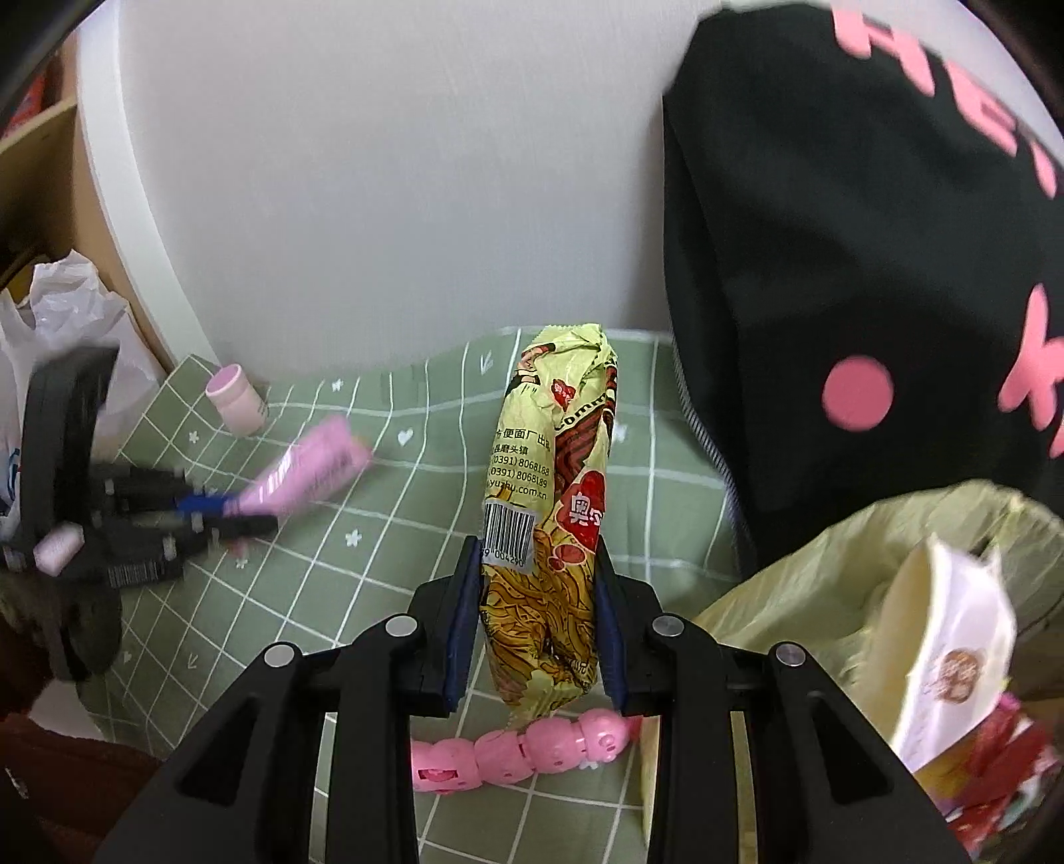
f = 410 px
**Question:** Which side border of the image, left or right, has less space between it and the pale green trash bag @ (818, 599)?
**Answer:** Right

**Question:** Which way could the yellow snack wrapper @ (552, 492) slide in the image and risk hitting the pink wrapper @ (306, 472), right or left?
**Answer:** Left

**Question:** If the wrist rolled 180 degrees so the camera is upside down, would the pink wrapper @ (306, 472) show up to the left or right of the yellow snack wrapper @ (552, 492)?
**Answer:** Right

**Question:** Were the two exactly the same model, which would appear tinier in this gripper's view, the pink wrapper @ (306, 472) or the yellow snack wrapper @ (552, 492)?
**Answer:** The pink wrapper

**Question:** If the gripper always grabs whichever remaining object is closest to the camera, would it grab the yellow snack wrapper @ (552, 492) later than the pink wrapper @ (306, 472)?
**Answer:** No

